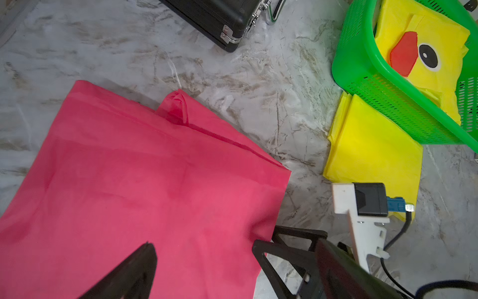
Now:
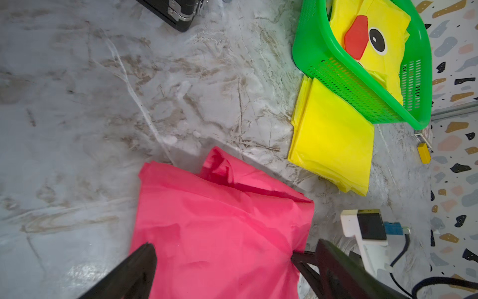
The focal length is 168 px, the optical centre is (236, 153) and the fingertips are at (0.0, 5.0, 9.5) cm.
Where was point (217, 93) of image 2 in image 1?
[256, 107]
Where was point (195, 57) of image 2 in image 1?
[239, 74]
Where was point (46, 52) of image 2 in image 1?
[124, 71]
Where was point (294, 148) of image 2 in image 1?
[330, 164]
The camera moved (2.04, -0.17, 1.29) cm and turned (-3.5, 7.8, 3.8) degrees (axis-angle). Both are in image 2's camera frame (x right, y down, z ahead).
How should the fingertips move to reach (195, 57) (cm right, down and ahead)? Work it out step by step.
Match in image 1: (239, 74)
Lens distortion: small
Without the rotation = (239, 74) rotated by (3.5, -7.8, -3.8) degrees = (210, 61)
Disparity in x = 210 - 195 = 15 px
Pixels from centre = 210 - 236 = -26 px
Depth = (focal length × move right - pixels from centre × move ahead) / disparity = (168 × 2.04 - (-26) × 1.29) / 15 = (342.72 - (-33.54)) / 15 = 376.26 / 15 = 25.1 cm
Right of the camera ≈ -6.1 cm
Down from the camera ≈ -13.5 cm
From the fingertips = (right, down, depth) - fingertips = (-6.1, -13.5, 25.1) - (0.0, 5.0, 9.5) = (-6.1, -18.5, 15.6) cm
If I closed now, would that point be between the fingertips? no
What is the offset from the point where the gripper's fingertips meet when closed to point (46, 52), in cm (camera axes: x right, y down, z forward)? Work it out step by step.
Match in image 1: (124, 71)
Lens distortion: small
Without the rotation = (124, 71) rotated by (3.5, -7.8, -3.8) degrees = (76, 57)
Disparity in x = 76 - 46 = 30 px
Pixels from centre = 76 - 236 = -160 px
Depth = (focal length × move right - pixels from centre × move ahead) / disparity = (168 × 2.04 - (-160) × 1.29) / 30 = (342.72 - (-206.4)) / 30 = 549.12 / 30 = 18.3 cm
Right of the camera ≈ -20.7 cm
Down from the camera ≈ -10.4 cm
From the fingertips = (right, down, depth) - fingertips = (-20.7, -10.4, 18.3) - (0.0, 5.0, 9.5) = (-20.7, -15.4, 8.8) cm
If I closed now, would that point be between the fingertips? no
